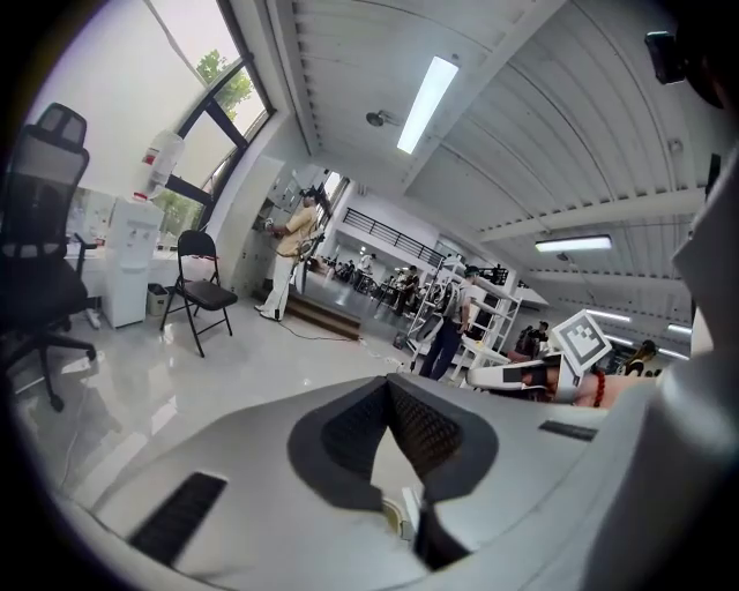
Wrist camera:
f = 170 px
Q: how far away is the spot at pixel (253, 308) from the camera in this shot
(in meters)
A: Approximately 1.944 m.
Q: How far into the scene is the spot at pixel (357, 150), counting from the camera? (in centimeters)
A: Approximately 237.8 cm.
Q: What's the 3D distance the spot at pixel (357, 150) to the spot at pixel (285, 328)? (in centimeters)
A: Approximately 288.2 cm.
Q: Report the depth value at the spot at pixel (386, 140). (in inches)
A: Approximately 77.7 in.
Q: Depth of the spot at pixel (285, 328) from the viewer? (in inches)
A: Approximately 75.7 in.
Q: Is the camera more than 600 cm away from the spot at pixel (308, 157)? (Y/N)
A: N.
